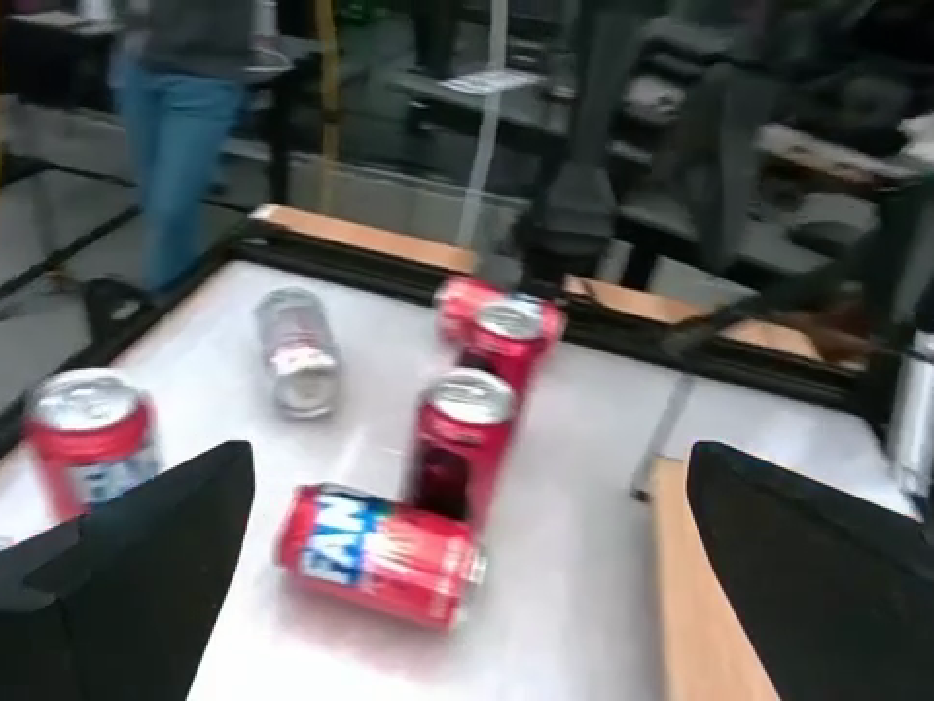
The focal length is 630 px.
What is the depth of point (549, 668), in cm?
38.5
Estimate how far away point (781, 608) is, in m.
0.083
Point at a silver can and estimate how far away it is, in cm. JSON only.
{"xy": [292, 324], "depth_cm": 54.2}
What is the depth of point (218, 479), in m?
0.091
